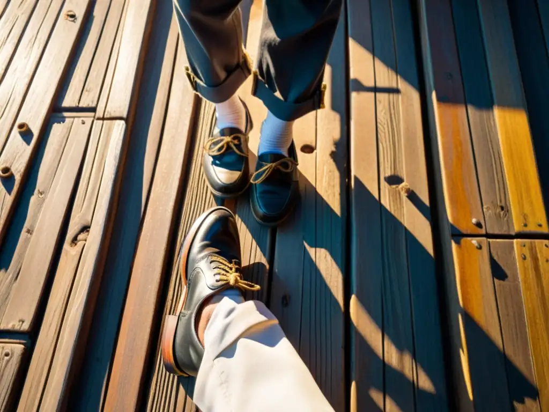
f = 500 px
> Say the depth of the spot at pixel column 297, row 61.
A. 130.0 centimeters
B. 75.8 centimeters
B.
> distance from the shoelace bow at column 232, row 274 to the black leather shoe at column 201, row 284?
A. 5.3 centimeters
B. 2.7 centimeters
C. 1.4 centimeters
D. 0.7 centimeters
A.
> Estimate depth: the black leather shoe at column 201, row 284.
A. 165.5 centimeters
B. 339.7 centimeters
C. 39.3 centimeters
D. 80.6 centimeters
D.
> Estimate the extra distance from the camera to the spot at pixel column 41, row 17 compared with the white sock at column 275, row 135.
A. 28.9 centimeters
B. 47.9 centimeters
A.
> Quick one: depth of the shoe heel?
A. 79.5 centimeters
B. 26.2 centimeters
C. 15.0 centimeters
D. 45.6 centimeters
A.
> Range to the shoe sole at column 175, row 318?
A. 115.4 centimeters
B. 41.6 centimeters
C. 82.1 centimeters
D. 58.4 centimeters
C.
